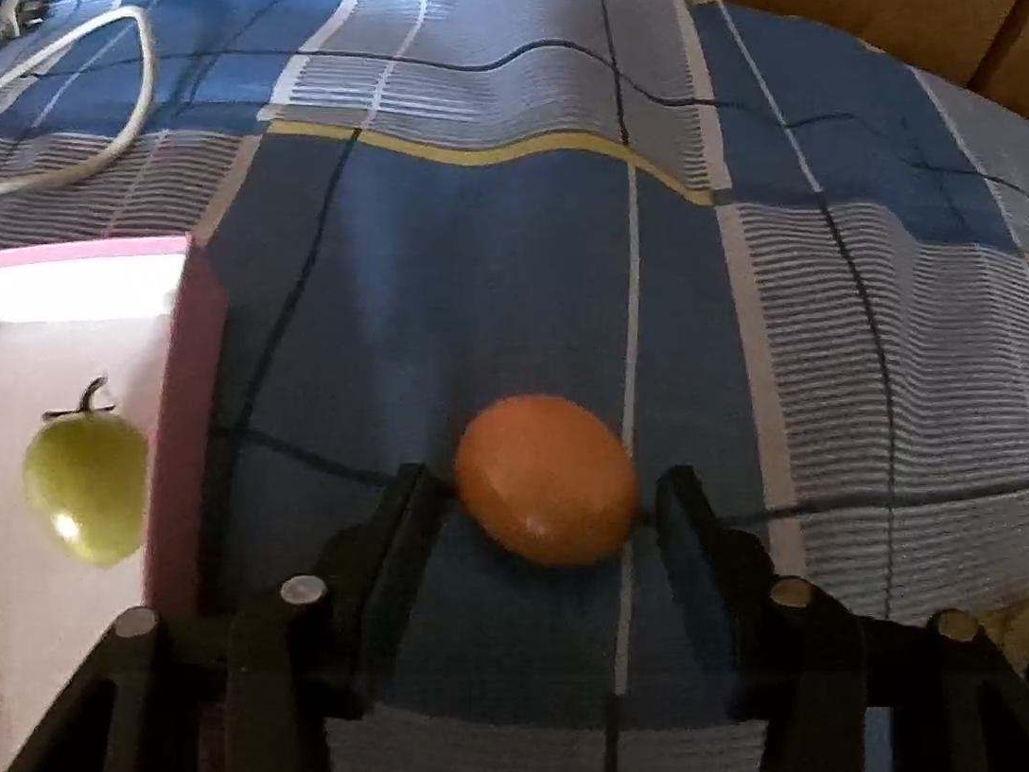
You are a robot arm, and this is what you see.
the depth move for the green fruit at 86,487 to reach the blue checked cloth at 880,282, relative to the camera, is farther
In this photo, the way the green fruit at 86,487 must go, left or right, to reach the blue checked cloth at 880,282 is right.
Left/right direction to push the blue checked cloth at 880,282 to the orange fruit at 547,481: left.
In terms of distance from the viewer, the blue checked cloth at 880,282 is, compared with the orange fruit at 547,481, farther.
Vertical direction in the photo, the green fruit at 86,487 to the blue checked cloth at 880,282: up.
